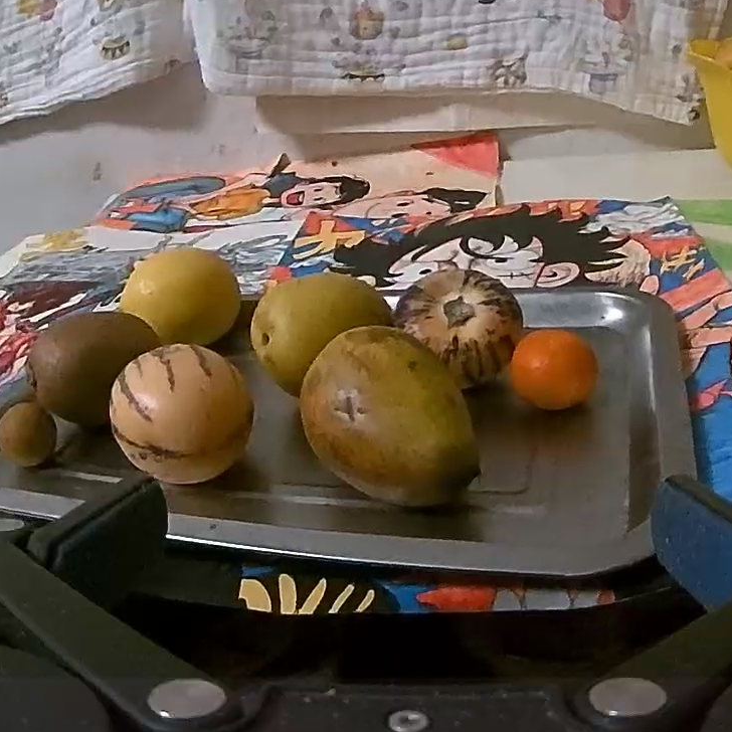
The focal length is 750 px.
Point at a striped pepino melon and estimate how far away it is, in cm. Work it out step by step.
Pixel: (181, 413)
Endpoints: (159, 347), (204, 481)
Apparent size = sqrt((204 - 159)^2 + (481 - 347)^2) = 141 px
Actual size ≈ 5.0 cm
Depth = focal length * actual size / apparent size = 750 * 5.0 / 141 = 26.6 cm
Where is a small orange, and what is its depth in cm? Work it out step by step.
Pixel: (553, 370)
Endpoints: (507, 371), (597, 371)
Apparent size = 597 - 507 = 90 px
Actual size ≈ 3.5 cm
Depth = focal length * actual size / apparent size = 750 * 3.5 / 90 = 29.2 cm
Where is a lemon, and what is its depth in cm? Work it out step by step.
Pixel: (181, 295)
Endpoints: (122, 293), (242, 298)
Apparent size = sqrt((242 - 122)^2 + (298 - 293)^2) = 120 px
Actual size ≈ 6.2 cm
Depth = focal length * actual size / apparent size = 750 * 6.2 / 120 = 38.8 cm
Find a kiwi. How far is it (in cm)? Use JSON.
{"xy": [88, 368], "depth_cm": 29.8}
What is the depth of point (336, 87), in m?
0.629
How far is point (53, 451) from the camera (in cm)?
29.5
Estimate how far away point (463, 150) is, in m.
0.665
